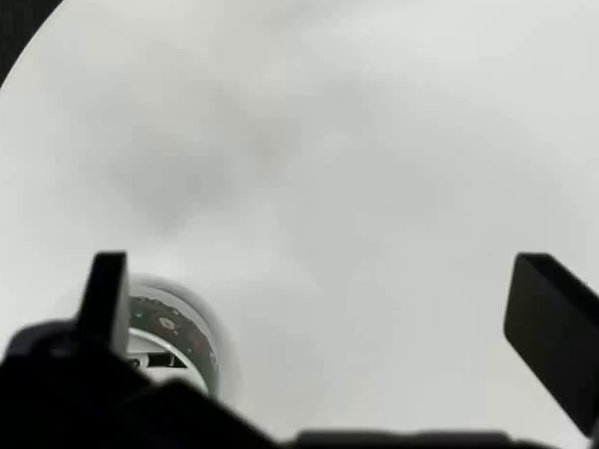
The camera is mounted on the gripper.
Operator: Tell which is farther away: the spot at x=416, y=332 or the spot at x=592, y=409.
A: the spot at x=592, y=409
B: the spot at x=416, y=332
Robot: B
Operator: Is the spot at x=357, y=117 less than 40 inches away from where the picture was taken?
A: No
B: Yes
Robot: B
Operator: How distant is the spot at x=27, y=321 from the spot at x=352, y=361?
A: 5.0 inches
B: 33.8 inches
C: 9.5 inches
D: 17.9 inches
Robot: C
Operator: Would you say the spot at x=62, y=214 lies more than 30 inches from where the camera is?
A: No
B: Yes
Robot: A
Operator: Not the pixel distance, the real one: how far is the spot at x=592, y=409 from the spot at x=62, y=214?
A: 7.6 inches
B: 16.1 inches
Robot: B
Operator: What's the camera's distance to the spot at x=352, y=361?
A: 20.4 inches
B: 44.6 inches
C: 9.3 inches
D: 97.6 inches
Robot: A
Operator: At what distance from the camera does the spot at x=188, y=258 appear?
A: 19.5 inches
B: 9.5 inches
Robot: A
